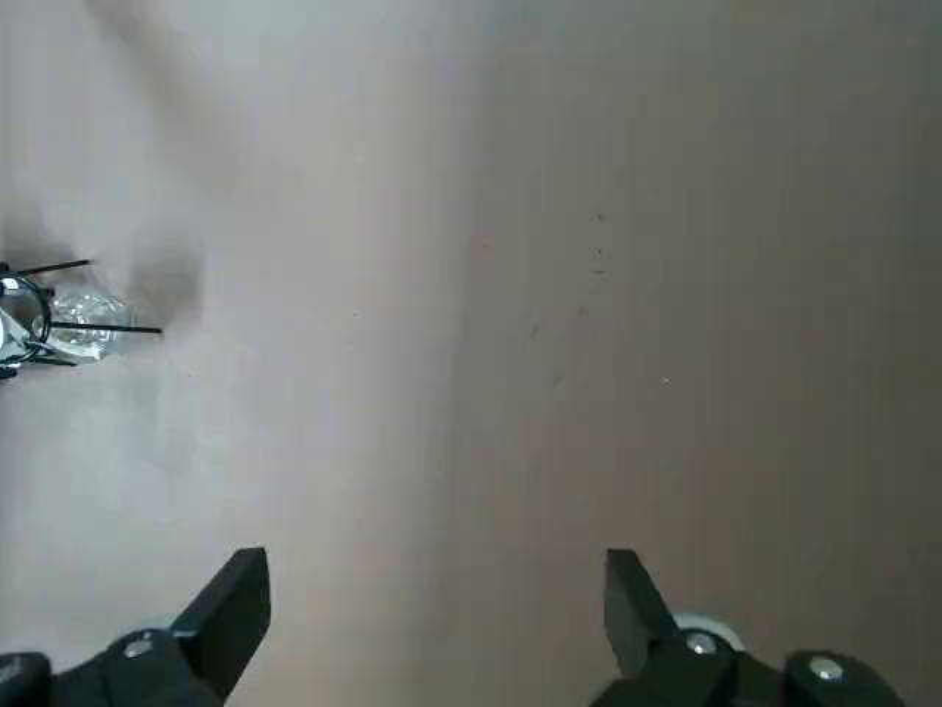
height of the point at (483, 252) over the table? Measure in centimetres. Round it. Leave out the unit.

0

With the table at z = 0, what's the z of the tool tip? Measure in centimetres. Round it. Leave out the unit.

45

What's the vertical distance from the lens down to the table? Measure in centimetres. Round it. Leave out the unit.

60

